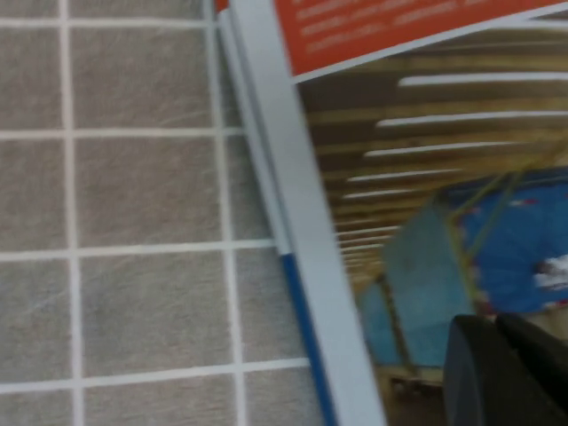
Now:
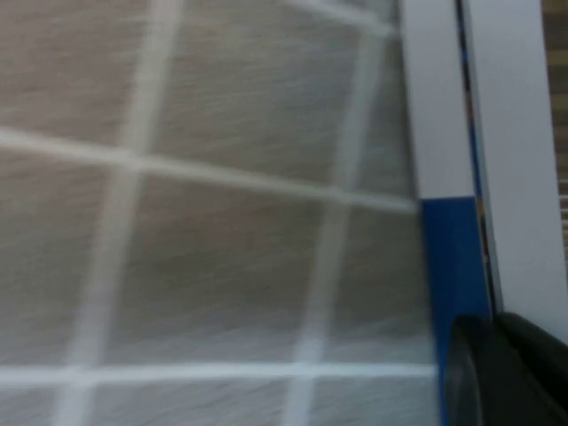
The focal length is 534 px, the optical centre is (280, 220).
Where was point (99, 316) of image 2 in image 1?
[235, 350]
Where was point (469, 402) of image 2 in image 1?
on the gripper
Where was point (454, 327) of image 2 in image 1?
on the gripper
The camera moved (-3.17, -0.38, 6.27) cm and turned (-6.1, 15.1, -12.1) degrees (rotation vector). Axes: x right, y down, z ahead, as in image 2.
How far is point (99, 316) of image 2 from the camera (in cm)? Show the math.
In image 1: (235, 350)
Lens distortion: small
Corrected for the turn = (235, 350) rotated by (6.1, -15.1, 12.1) degrees = (68, 270)
Shift in y = 270 − 316 = -46 px
Pixels from centre = 270 − 220 = 50 px
Depth = (focal length × move down − pixels from centre × move ahead) ÷ shift = (534 × (-0.38) − 50 × 6.27) ÷ (-46) = (-202.92 − 313.5) ÷ (-46) = -516.42 ÷ (-46) = 11.2 cm
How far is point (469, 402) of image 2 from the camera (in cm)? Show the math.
In image 1: it moves with the camera, so can't triangulate
Depth ≈ 9.8 cm
